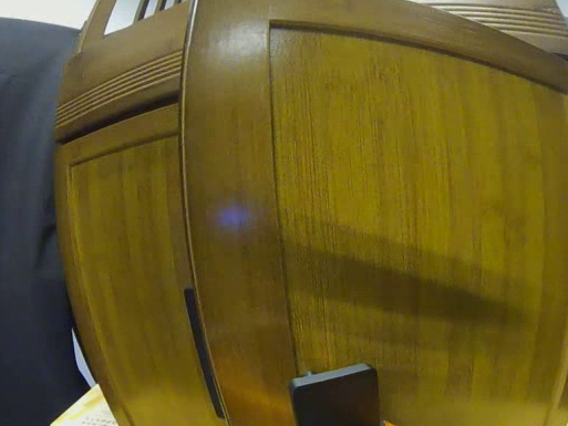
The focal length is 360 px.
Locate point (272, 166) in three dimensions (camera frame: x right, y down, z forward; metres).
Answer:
(-0.005, -0.022, 0.148)

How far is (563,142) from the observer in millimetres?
184

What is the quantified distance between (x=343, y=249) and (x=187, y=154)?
0.08 meters

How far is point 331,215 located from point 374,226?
21 mm

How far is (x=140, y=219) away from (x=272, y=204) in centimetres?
22.6

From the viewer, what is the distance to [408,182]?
0.16m

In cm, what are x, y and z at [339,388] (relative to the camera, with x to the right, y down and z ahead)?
(1.7, 6.8, 10.7)

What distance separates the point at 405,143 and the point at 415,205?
3.5 centimetres

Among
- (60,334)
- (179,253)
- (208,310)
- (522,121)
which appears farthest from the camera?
(60,334)

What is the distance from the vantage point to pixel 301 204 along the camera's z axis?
0.15 metres

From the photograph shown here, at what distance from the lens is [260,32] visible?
0.15 m

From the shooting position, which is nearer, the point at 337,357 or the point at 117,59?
the point at 337,357

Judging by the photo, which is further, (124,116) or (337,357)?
(124,116)

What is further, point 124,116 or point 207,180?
point 124,116

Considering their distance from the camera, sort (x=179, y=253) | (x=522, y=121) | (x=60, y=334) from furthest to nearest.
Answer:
(x=60, y=334), (x=179, y=253), (x=522, y=121)

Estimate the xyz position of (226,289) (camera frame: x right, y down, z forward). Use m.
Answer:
(-0.024, 0.034, 0.141)

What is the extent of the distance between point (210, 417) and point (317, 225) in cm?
30.3

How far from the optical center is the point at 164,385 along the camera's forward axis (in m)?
0.34

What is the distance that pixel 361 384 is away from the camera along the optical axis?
0.11 m

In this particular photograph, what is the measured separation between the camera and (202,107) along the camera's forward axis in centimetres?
14.1

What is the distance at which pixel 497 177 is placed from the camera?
175mm

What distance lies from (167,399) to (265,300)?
301 millimetres

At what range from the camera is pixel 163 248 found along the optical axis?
31.8 cm
